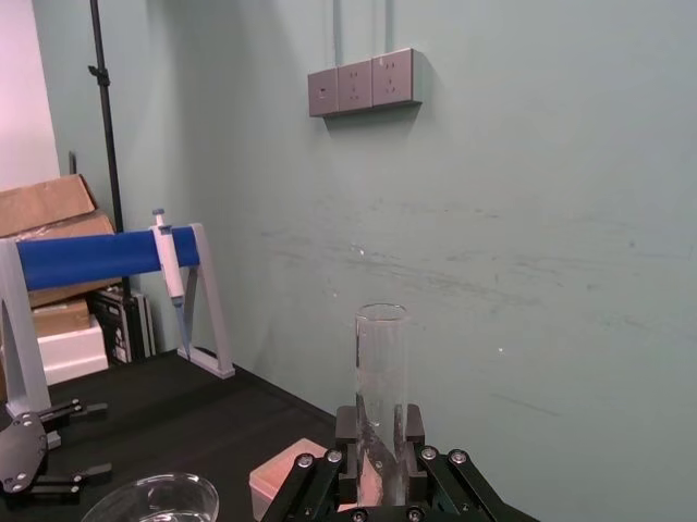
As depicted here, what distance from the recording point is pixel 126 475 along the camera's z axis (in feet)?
1.704

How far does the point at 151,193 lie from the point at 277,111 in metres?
0.790

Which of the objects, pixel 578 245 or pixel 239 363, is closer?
pixel 578 245

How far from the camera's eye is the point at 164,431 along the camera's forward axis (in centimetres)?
61.1

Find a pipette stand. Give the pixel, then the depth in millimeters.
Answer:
[109, 255], 653 millimeters

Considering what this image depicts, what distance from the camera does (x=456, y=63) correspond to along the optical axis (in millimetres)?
720

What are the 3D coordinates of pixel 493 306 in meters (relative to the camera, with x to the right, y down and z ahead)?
(0.246, 0.067, 0.748)

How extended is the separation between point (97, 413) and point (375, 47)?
0.758 m

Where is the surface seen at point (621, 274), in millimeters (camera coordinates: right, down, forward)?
(384, 10, 608)

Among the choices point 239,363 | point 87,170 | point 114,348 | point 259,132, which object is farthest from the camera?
point 87,170

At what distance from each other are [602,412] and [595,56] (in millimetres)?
525

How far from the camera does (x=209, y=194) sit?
4.320 ft

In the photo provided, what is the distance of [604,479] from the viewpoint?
0.670 m

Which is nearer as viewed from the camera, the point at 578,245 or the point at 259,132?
the point at 578,245

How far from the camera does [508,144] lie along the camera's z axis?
27.00 inches

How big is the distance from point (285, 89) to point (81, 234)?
1.120m

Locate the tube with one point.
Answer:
(379, 360)

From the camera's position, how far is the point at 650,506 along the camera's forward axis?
2.077ft

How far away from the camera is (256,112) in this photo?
1.097 metres
